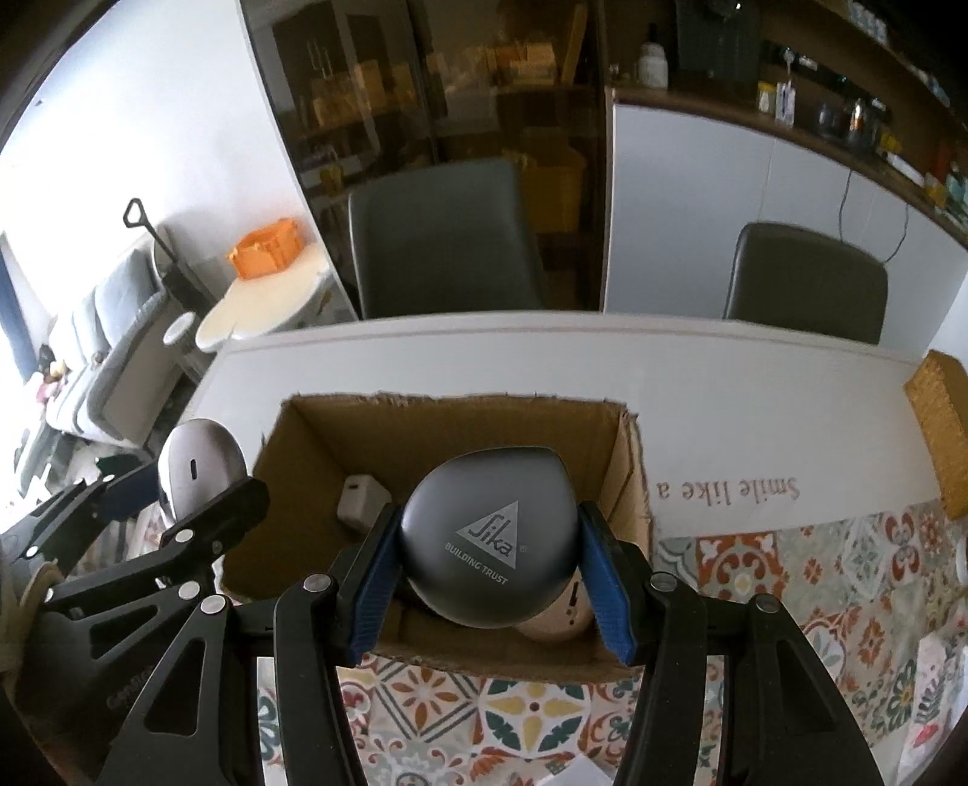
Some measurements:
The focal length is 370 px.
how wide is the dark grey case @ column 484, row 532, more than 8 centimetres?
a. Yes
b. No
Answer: b.
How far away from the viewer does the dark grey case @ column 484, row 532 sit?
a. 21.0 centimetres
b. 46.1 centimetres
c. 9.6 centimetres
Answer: c.
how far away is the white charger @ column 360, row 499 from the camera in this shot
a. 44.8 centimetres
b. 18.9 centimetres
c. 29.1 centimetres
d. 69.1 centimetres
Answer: c.
